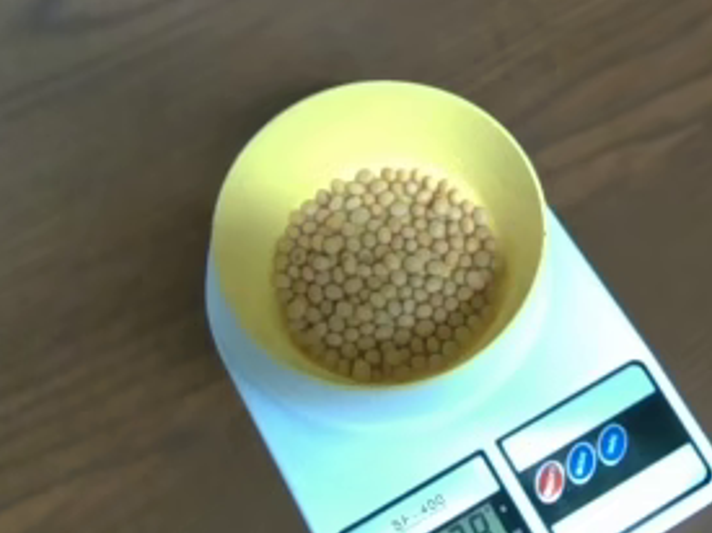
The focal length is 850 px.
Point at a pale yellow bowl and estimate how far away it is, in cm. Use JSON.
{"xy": [376, 125], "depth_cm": 33.4}
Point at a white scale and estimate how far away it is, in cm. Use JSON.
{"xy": [485, 500], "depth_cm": 32.6}
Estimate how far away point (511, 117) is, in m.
0.407
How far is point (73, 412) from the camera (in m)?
0.371
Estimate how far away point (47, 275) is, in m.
0.395
